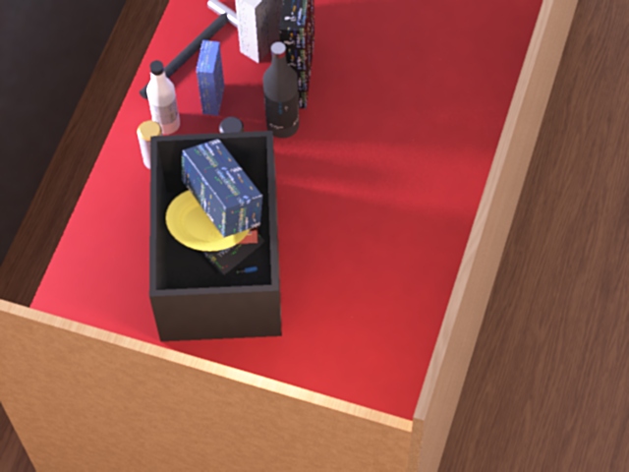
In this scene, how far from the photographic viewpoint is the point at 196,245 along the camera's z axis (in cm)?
312.3

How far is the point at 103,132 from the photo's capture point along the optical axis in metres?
4.231

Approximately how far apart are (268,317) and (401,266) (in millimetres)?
343

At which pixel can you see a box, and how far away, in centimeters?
(221,188), 310.6 centimeters

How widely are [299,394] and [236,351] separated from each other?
523 millimetres

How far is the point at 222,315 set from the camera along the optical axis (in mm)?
3131

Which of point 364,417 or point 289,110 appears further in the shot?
point 289,110

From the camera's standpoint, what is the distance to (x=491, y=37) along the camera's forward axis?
3599 mm

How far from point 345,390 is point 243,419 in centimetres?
34.2

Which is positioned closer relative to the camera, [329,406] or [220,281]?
[329,406]

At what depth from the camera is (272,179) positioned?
3166 millimetres

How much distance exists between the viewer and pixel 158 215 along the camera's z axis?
10.447ft

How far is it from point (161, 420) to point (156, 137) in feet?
1.985

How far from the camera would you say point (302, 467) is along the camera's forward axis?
3.033 meters

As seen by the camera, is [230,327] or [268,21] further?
[268,21]

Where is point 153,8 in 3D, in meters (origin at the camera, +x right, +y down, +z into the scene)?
(-0.471, -0.666, 4.433)

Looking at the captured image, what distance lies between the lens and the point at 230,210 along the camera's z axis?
3.080 metres

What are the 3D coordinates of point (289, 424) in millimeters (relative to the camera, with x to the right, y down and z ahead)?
(-47, 353, 2842)
